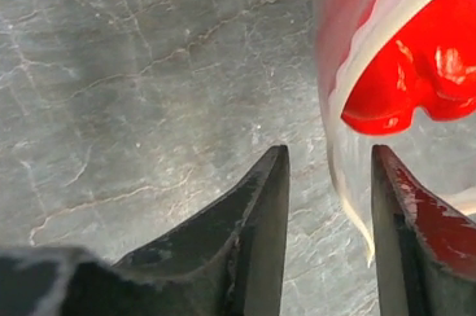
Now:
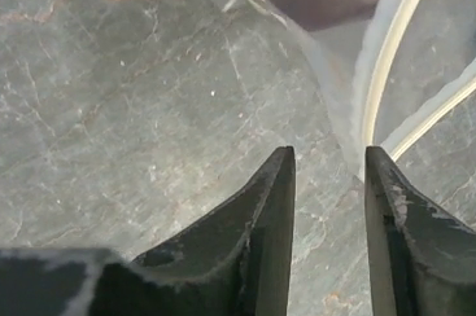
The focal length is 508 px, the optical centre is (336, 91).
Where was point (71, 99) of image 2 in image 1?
[181, 13]
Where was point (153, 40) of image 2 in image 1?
out of view
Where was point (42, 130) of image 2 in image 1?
[137, 44]
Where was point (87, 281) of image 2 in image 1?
on the gripper
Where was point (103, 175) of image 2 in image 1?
[198, 122]
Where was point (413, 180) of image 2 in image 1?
out of view
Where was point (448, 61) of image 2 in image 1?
out of view
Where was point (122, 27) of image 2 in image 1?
out of view
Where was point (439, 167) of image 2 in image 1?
out of view
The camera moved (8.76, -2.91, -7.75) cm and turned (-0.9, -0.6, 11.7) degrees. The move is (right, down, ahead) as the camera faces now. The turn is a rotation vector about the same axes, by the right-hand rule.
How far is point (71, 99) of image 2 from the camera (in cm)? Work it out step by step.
Match in image 1: (181, 13)
Lens distortion: small
Without the rotation = (181, 13) rotated by (0.9, 0.6, -11.7) degrees = (173, 38)
Disparity in x = 173 − 71 = 102 px
Pixels from centre = 173 − 336 = -163 px
Depth = (focal length × move right − pixels from centre × move ahead) ÷ disparity = (508 × 8.76 − (-163) × (-7.75)) ÷ 102 = (4450.08 − 1263.25) ÷ 102 = 3186.83 ÷ 102 = 31.2 cm
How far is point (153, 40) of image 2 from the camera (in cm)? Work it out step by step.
Match in image 1: out of view, so can't triangulate
Estimated depth ≈ 33.6 cm
